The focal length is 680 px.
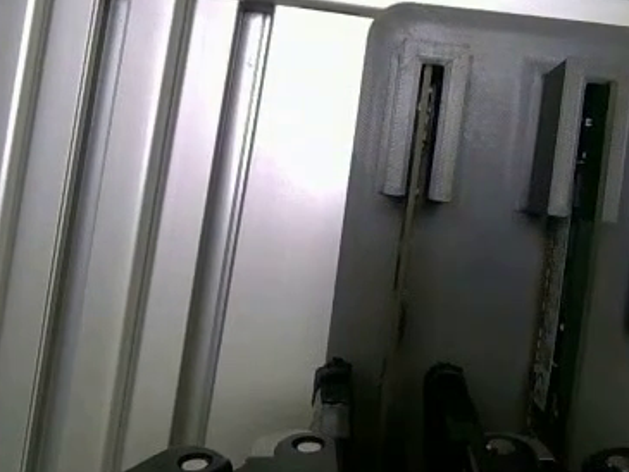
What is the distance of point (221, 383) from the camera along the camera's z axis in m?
0.184

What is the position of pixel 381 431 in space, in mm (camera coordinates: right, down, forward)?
(17, 48, 172)

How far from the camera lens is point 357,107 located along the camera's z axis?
0.578ft

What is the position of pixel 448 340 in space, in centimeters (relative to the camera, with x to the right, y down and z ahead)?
(3.4, 2.6, 17.2)

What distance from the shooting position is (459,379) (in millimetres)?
151

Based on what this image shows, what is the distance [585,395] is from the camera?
0.169m

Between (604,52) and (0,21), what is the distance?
0.524 feet

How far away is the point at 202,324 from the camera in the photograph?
0.186 m

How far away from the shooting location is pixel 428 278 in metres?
0.172

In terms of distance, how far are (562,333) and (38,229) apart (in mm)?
137

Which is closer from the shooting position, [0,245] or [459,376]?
[459,376]

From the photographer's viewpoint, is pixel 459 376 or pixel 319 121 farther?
pixel 319 121

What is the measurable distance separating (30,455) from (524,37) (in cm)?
17.1

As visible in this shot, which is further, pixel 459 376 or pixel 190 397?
pixel 190 397

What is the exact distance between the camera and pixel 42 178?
185 millimetres

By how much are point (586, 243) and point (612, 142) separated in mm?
23

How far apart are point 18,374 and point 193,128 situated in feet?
0.271

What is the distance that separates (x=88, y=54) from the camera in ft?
0.600

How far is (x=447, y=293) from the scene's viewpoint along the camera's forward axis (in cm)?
17.2

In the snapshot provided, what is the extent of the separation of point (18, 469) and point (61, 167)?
0.271ft

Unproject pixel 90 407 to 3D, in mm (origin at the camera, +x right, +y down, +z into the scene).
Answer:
(-60, 46, 188)
